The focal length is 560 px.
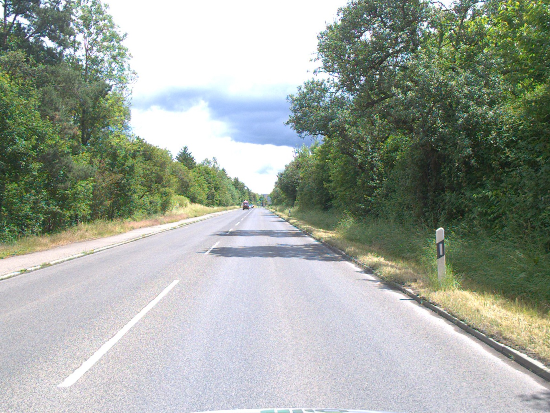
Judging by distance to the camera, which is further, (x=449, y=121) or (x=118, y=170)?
(x=118, y=170)

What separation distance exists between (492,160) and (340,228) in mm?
12833

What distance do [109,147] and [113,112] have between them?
2375 millimetres

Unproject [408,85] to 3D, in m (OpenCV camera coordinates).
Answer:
(3.88, -3.36, 16.14)

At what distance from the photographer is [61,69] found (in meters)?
23.0

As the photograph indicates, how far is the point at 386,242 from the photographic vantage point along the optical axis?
64.4ft

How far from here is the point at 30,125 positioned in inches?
763

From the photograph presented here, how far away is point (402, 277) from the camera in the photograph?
10.9m

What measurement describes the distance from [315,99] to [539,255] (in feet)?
70.7

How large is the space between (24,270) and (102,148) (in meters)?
22.8

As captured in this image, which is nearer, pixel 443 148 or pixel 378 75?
pixel 443 148

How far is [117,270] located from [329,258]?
231 inches

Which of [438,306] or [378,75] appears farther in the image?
[378,75]

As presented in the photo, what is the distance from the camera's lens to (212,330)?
22.5 feet

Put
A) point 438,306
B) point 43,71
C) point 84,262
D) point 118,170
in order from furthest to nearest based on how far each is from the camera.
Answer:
point 118,170, point 43,71, point 84,262, point 438,306

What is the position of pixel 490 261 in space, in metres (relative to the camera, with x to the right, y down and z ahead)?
(4.55, 1.10, 11.74)

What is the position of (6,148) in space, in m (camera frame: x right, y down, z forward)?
(-8.84, -1.81, 18.27)

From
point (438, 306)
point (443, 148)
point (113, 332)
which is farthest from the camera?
point (443, 148)

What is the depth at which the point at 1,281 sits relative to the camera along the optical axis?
12794 millimetres

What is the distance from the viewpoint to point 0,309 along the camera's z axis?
8.73m

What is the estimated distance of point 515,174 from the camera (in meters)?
14.9

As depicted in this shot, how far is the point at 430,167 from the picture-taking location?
1868 cm

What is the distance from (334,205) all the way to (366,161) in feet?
62.5
